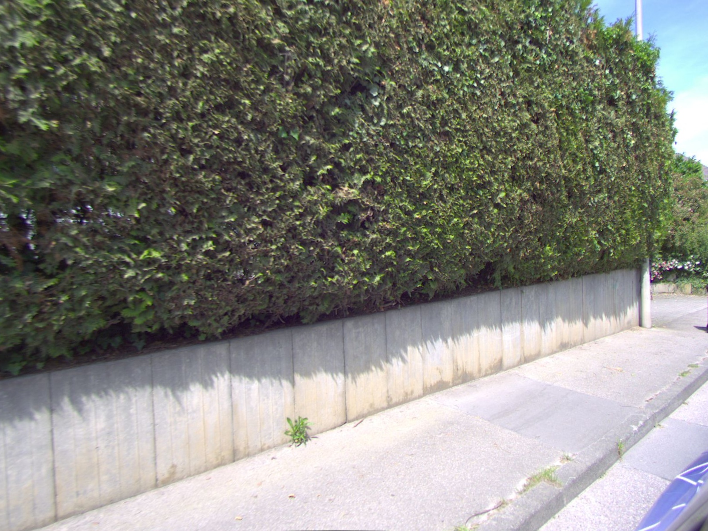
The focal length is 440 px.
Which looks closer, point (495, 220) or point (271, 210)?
point (271, 210)

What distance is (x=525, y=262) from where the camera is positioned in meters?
5.25

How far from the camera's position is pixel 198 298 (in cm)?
256

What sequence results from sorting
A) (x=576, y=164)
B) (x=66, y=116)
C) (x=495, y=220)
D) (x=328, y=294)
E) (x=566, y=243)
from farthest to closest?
(x=566, y=243), (x=576, y=164), (x=495, y=220), (x=328, y=294), (x=66, y=116)

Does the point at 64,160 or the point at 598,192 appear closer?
the point at 64,160

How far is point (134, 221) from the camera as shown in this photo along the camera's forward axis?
227 centimetres

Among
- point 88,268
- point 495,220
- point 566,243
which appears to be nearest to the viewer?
point 88,268

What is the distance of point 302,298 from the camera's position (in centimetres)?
312

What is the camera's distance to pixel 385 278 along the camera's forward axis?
367 centimetres

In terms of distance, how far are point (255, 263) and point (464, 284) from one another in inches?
108

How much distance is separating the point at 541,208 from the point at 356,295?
2777mm

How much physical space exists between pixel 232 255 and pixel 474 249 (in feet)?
8.74

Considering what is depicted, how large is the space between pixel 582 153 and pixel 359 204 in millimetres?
3665

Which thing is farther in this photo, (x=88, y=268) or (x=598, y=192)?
(x=598, y=192)

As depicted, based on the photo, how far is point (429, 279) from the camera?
4134 mm

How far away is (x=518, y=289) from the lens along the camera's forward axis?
5.43m

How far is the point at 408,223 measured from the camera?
3654mm

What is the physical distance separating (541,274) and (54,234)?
17.6ft

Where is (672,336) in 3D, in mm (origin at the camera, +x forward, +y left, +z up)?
(7756, -5461, -1162)

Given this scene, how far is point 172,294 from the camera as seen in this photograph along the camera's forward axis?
2.48 m

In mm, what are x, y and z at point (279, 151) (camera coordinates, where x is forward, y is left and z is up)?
(2715, 464, 682)

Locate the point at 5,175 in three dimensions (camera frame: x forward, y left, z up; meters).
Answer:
(1.87, 1.53, 0.38)

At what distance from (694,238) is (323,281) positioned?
19.4 metres
